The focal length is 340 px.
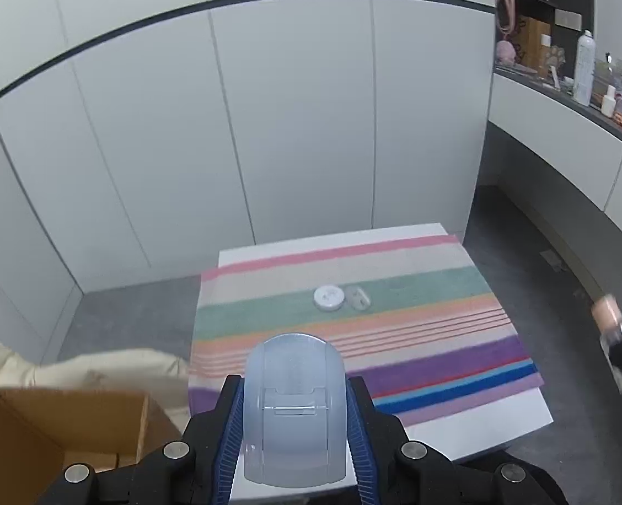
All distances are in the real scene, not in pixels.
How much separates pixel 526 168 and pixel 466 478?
2022 millimetres

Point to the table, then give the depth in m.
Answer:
(487,425), 0.420 m

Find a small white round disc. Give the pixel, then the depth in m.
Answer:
(328, 296), 0.635 m

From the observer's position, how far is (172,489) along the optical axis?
56 millimetres

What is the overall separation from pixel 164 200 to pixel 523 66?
5.240 ft

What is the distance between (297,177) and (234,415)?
1139mm

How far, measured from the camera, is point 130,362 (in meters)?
0.47

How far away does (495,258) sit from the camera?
1.38 m

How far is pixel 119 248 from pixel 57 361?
565mm

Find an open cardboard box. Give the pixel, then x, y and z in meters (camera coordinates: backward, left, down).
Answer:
(63, 458), at (-0.410, 0.457, 0.361)

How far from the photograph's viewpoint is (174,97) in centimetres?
94.0

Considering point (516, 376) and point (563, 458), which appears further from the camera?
point (563, 458)

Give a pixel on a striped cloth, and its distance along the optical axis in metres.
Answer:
(405, 326), 0.581 metres

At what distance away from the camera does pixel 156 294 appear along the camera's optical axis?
1333 millimetres

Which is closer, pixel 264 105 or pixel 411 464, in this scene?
pixel 411 464

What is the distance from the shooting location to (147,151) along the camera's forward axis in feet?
3.40

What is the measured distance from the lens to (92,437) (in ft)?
1.27

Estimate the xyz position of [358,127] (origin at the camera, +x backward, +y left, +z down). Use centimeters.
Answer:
(-108.6, -16.2, -42.5)

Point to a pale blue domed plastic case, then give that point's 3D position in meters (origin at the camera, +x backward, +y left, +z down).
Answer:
(294, 414), at (-0.106, 0.005, 0.055)

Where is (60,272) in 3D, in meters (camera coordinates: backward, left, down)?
(-1.225, 1.121, 0.047)

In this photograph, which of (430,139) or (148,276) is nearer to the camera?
(430,139)

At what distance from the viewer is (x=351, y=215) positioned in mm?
1308
